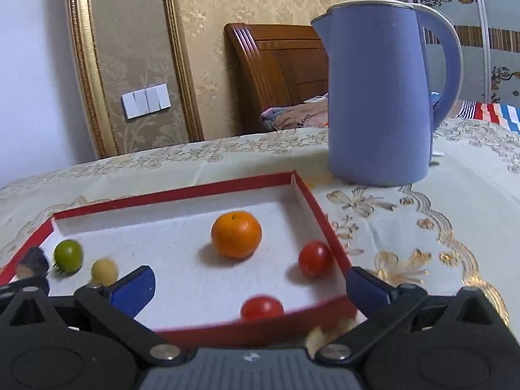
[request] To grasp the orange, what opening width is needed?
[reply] 1.7in
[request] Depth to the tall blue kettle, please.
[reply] 12.1in
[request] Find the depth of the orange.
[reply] 9.3in
